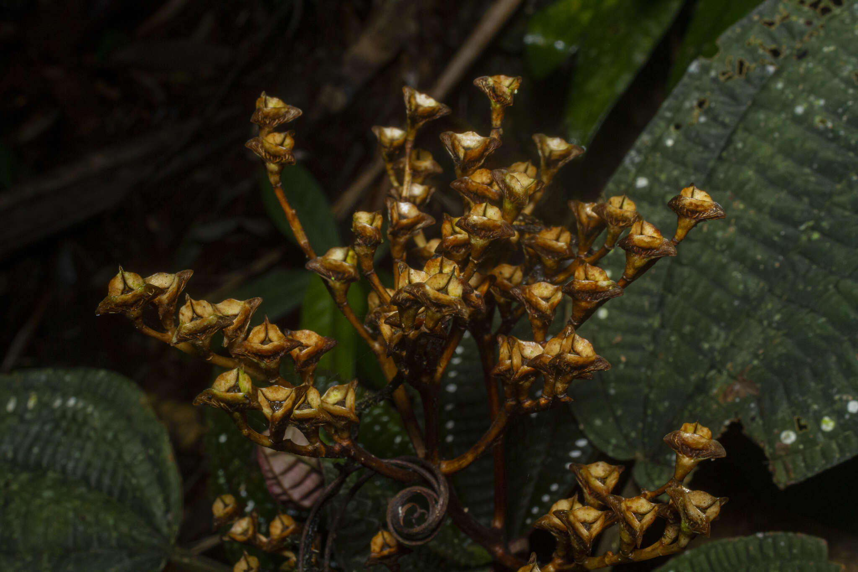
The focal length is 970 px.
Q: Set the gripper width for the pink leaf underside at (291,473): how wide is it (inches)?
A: About 0.3 inches across.
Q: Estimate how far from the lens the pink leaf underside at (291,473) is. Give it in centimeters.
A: Estimated at 15.3 centimeters.
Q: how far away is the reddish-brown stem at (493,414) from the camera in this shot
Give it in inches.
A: 5.3 inches or so.
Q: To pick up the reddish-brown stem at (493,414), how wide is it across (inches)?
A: Approximately 0.1 inches.
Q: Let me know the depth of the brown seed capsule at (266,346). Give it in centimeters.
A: Somewhere near 11.6 centimeters.
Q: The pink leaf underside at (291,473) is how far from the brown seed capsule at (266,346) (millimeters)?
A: They're about 43 millimeters apart.
